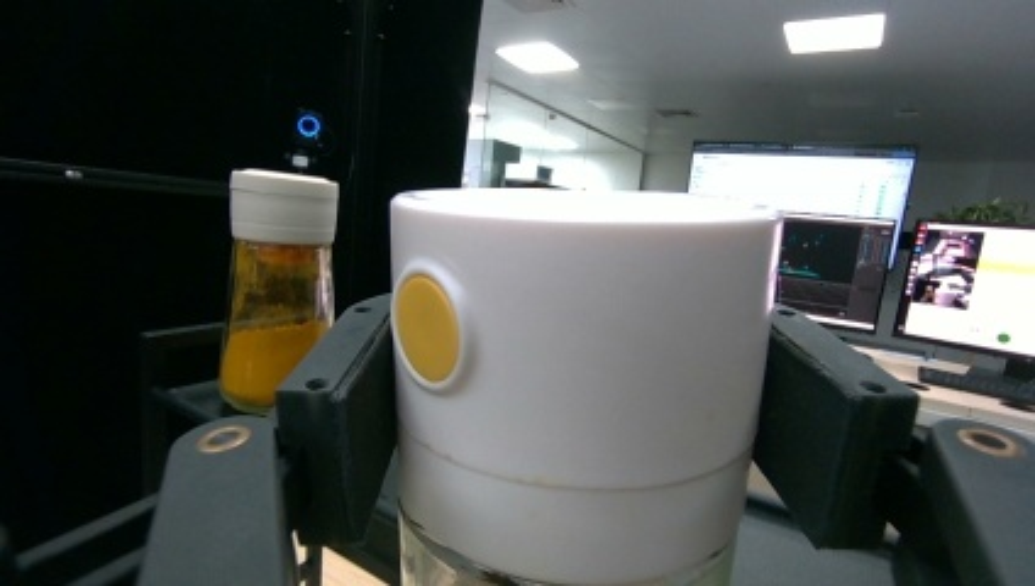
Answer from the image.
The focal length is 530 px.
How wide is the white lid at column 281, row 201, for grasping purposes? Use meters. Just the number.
0.032
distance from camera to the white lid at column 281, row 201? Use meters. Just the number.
0.247
